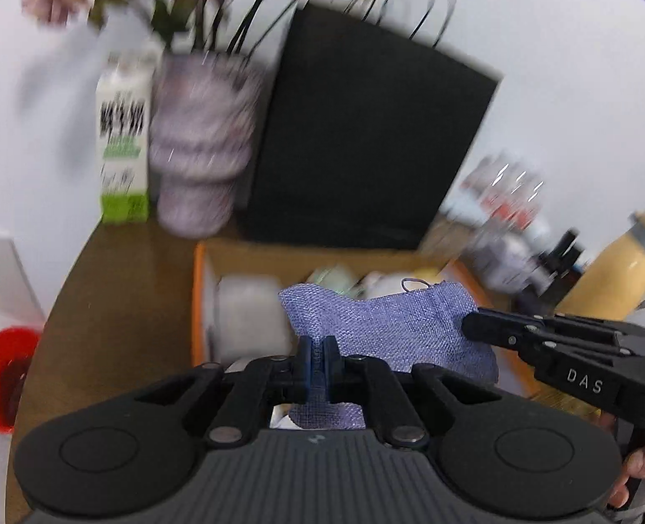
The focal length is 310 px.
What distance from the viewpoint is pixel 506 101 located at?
0.415m

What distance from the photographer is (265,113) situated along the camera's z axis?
1.146 ft

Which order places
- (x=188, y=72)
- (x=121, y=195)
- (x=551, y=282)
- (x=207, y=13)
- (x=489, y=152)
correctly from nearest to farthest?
(x=207, y=13), (x=188, y=72), (x=121, y=195), (x=489, y=152), (x=551, y=282)

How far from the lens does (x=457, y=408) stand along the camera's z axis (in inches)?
2.55

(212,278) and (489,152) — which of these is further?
(489,152)

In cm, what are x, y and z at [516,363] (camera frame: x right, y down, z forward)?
(22.1, 11.4, 29.0)

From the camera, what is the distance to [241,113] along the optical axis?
1.006 ft

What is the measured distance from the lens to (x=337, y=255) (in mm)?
343

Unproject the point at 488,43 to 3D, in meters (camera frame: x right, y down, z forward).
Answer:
(0.261, -0.344, 0.345)

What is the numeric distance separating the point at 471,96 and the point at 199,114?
314mm

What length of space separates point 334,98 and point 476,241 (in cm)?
41.1

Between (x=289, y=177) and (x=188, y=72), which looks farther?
(x=289, y=177)

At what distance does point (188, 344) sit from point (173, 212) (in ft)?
0.610

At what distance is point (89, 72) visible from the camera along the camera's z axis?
295mm

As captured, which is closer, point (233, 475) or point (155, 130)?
point (233, 475)

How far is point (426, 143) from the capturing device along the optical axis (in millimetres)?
349

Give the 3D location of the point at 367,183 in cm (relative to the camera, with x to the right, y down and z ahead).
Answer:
(5.7, -9.9, 38.2)

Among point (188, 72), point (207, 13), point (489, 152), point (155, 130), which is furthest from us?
point (489, 152)

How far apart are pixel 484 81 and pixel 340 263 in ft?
0.949

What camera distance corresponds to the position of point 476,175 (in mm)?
502

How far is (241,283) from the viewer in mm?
302

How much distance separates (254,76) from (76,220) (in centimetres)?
44.6

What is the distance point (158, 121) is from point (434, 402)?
365 millimetres
